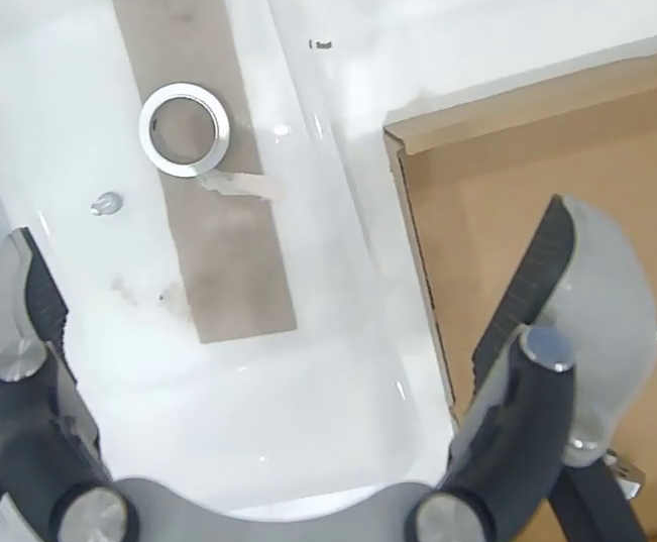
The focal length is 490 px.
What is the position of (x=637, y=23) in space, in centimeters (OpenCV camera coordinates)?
(16.0, -12.7, 24.9)

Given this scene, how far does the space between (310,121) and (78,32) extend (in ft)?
0.448

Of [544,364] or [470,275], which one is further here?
[470,275]

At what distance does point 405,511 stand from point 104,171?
250mm

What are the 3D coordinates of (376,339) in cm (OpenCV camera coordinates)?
(3.1, 4.0, 30.8)

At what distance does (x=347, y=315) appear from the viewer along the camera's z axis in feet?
0.989

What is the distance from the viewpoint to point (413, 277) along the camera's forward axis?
0.965 ft

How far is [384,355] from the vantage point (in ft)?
1.026

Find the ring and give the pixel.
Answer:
[185, 128]

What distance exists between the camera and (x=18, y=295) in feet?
0.302

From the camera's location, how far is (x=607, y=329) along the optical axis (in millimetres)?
92

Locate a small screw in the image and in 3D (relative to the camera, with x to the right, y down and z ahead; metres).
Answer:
(107, 203), at (-0.125, -0.038, 0.263)

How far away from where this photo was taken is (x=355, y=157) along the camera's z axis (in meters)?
0.267

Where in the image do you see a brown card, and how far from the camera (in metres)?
(228, 289), 0.291 metres

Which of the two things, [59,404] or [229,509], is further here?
[229,509]

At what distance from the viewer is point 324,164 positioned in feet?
0.875

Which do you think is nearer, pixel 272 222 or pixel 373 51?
pixel 373 51

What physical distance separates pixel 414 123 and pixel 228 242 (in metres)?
0.122

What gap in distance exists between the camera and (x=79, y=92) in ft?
0.791

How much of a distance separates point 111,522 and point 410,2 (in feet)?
0.837
